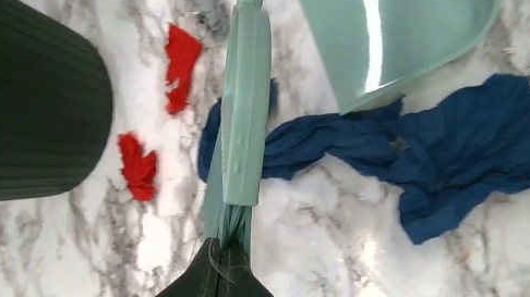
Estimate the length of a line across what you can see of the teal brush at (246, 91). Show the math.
Actual size: about 1.2 cm
Endpoints: (225, 88), (268, 94)
Size in the image = sqrt((268 - 225)^2 + (94 - 88)^2) = 43 px
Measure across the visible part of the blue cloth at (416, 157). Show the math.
Actual size: about 8.4 cm
Endpoints: (407, 114), (434, 236)
Size in the image = sqrt((434 - 407)^2 + (236 - 114)^2) = 125 px
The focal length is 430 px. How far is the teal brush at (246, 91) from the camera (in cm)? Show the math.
Distance from the camera = focal length * actual size / size in the image = 430 * 1.2 / 43 = 12.0 cm
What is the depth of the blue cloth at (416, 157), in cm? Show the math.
Distance from the camera = focal length * actual size / size in the image = 430 * 8.4 / 125 = 28.9 cm
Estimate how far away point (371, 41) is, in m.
0.327
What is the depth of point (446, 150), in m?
0.295
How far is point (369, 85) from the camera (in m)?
0.328
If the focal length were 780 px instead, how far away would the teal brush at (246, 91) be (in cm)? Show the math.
Distance from the camera = focal length * actual size / size in the image = 780 * 1.2 / 43 = 21.8 cm
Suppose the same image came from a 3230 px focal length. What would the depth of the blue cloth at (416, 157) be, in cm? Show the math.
Distance from the camera = focal length * actual size / size in the image = 3230 * 8.4 / 125 = 217.1 cm
